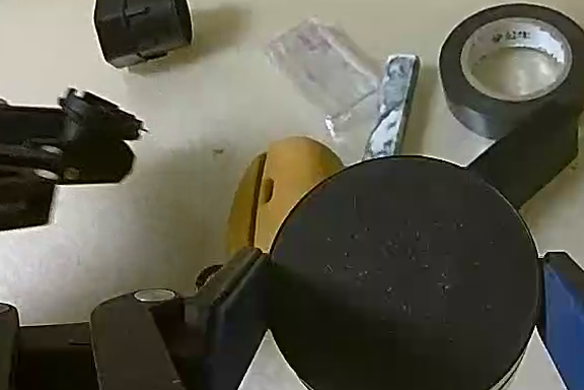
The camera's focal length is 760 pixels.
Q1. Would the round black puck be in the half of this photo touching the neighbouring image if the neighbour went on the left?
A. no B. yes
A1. A. no

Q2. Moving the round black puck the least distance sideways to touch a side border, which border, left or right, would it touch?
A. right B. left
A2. A. right

